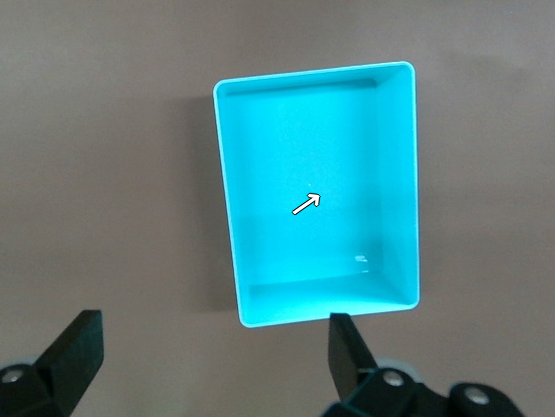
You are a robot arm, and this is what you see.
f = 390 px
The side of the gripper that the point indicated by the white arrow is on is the right.
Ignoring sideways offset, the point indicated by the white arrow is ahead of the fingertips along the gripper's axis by 42.2 cm.
